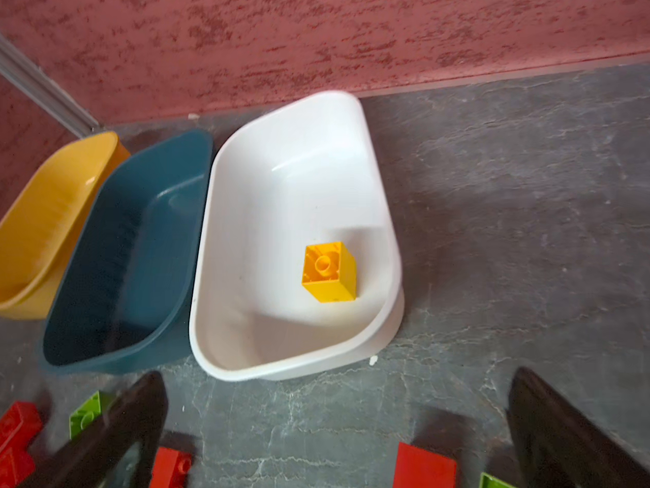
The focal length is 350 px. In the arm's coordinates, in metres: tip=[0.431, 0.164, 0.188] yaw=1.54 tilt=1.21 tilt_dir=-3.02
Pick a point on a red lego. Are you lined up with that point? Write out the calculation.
Red lego: at (425, 471)
Spot straight below the gripper: (426, 455)
Offset right in the image ≈ -0.002 m
Offset up in the image ≈ -0.007 m
Image right, in the arm's axes = (cos(yaw), sin(yaw)) = (cos(1.54), sin(1.54)) = (0.031, 1.000)
Image up, in the arm's axes = (-sin(yaw), cos(yaw)) = (-1.000, 0.031)
Move = offset right × image right + offset up × image up = -0.002 × (0.031, 1.000) + (-0.007) × (-1.000, 0.031) = (0.007, -0.002) m
Target = tip + move = (0.431, 0.164) + (0.007, -0.002) = (0.438, 0.162) m
Distance to move = √(0.007² + (-0.002)²) = 0.007 m
Lined up (within 0.02 m)? 0.007 < 0.02, so yes
